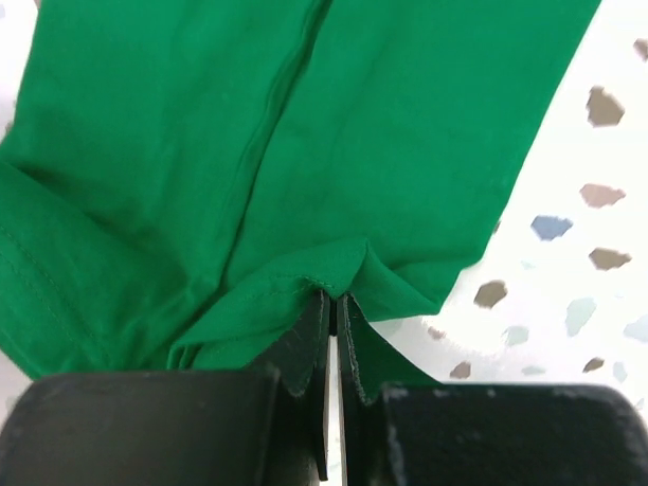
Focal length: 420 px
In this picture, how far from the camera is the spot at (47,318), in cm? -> 19
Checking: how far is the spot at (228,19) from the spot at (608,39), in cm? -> 17
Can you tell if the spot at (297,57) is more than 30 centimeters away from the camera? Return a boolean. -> false
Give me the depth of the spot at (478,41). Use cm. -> 18
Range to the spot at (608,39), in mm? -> 177
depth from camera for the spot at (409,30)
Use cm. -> 18
